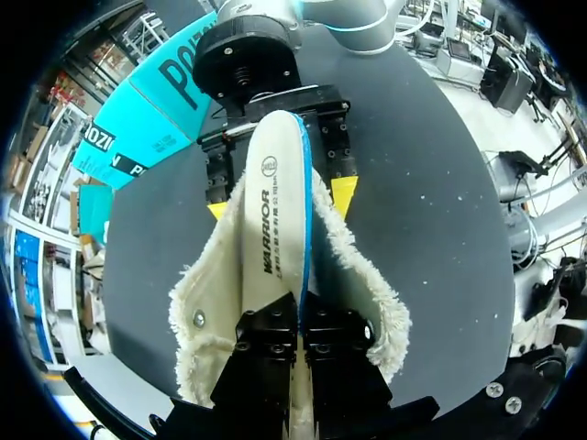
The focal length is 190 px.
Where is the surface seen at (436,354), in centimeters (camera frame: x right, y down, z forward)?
(12.1, 11.4, 11.0)

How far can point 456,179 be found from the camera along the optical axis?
146 mm

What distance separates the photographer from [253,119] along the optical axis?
0.13 m

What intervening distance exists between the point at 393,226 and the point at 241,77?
0.17 metres

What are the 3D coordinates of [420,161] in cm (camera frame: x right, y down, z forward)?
(12.2, -6.4, 16.0)

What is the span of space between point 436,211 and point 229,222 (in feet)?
0.56

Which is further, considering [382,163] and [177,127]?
[177,127]

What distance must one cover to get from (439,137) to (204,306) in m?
0.26

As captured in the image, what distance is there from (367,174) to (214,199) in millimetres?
138

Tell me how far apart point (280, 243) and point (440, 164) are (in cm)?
18.0

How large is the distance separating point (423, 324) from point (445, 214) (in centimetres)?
10.0

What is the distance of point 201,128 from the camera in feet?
0.82

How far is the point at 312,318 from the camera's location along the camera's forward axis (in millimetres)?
81

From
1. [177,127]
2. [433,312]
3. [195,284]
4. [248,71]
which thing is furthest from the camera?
[177,127]

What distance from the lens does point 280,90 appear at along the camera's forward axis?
0.13 metres

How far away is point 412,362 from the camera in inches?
4.50

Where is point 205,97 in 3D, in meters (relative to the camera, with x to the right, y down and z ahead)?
(-0.165, -0.226, 0.259)

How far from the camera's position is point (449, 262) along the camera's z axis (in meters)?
0.13

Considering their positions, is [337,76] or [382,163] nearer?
[382,163]

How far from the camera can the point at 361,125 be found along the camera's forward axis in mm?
185

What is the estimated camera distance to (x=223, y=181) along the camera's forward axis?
0.488 feet

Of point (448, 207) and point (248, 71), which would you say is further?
point (448, 207)

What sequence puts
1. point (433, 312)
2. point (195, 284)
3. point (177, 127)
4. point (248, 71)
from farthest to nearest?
point (177, 127) → point (433, 312) → point (248, 71) → point (195, 284)
